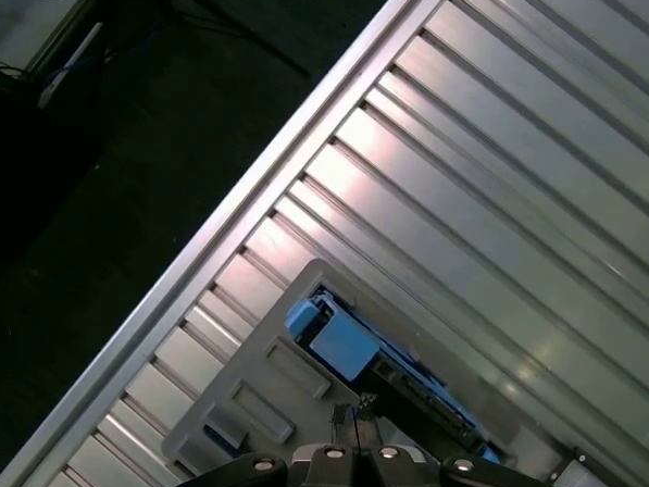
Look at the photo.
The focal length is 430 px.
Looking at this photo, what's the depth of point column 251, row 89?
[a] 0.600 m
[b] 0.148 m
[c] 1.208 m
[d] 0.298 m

c

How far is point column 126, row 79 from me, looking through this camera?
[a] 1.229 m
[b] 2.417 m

a

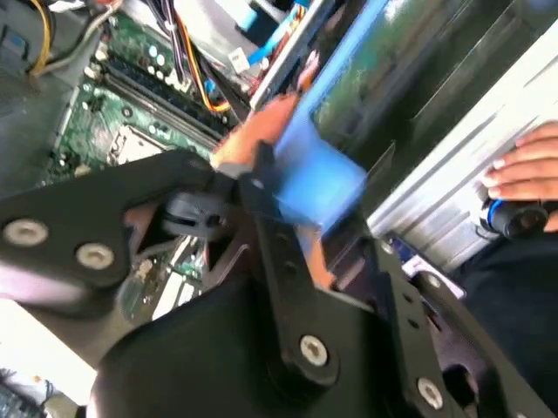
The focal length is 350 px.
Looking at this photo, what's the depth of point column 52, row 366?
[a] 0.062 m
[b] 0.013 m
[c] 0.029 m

a

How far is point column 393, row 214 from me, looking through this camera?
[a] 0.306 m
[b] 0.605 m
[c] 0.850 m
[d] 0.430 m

d

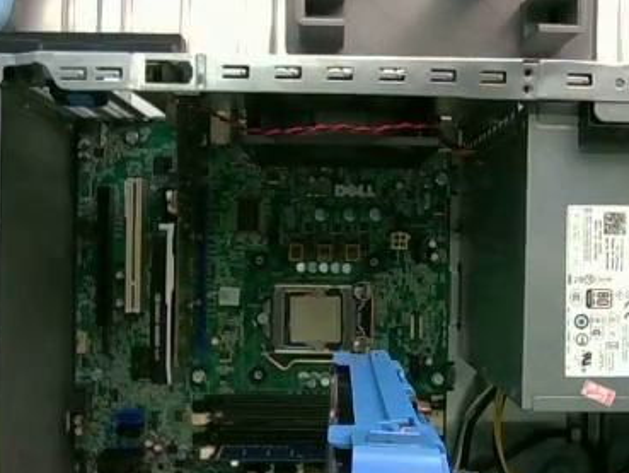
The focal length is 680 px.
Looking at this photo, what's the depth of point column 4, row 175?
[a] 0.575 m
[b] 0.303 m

b

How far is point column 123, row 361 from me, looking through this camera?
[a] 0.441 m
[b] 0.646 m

a

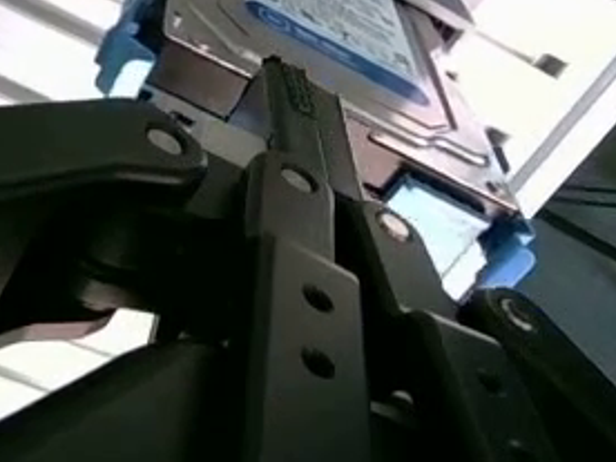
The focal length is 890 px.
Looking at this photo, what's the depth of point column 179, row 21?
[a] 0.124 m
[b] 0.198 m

b

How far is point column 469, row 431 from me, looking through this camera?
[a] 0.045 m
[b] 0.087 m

b

